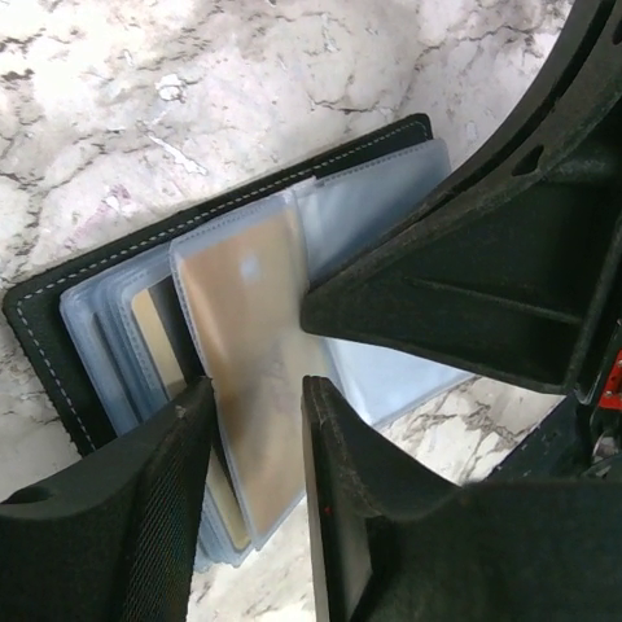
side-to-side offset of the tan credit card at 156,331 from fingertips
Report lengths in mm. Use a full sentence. I need to move sideways to line up with the tan credit card at 156,331, and the move is 26 mm left.
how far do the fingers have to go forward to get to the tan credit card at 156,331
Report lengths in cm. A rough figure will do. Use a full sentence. For the fingertips to be even with the tan credit card at 156,331, the arm must advance 1 cm.
